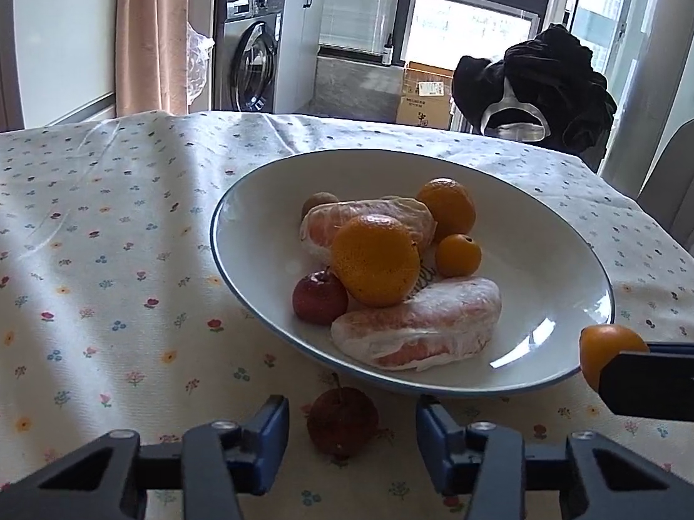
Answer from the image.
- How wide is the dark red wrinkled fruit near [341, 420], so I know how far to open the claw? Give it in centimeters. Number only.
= 2.6
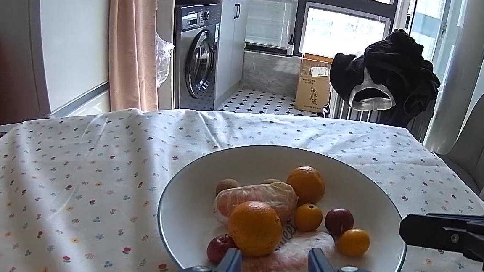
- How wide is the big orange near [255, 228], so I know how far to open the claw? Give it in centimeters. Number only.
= 4.2
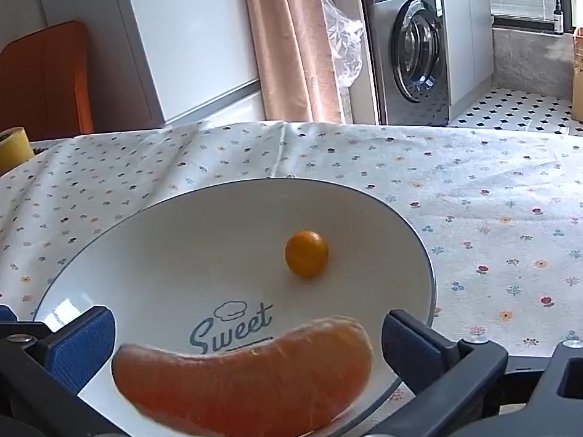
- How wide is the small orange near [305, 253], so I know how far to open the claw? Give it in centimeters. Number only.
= 2.5
